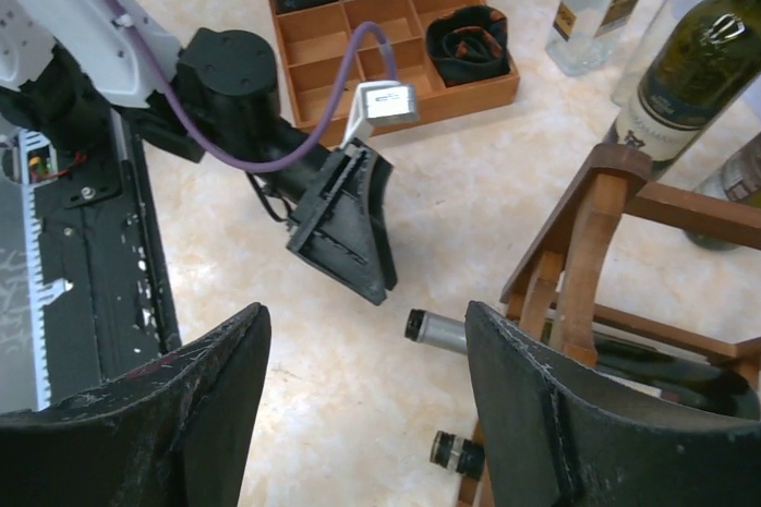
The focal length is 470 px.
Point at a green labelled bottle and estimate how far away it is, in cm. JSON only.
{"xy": [719, 49], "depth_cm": 35.5}
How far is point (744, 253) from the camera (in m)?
0.489
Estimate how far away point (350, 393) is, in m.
0.461
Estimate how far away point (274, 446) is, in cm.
44.8
